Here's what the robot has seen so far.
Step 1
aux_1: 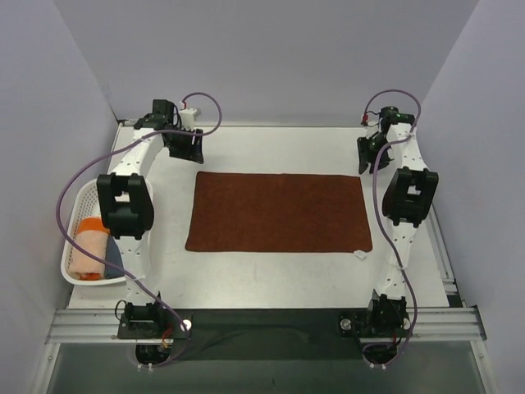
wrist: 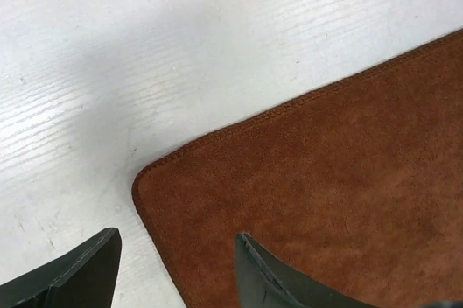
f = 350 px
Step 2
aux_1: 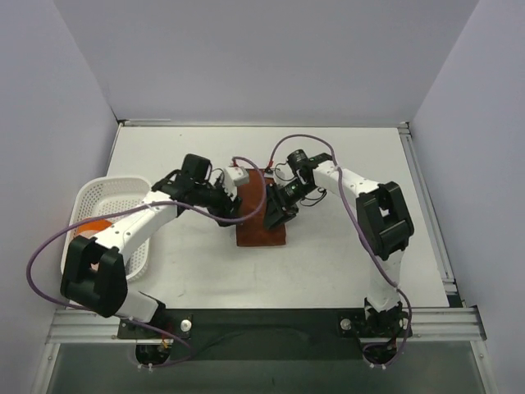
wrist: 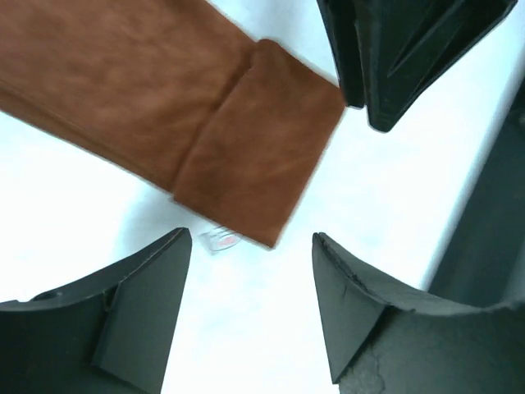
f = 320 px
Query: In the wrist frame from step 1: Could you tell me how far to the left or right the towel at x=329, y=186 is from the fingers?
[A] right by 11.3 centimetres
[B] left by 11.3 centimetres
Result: A
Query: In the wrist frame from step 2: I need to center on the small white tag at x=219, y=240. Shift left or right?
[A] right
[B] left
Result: B
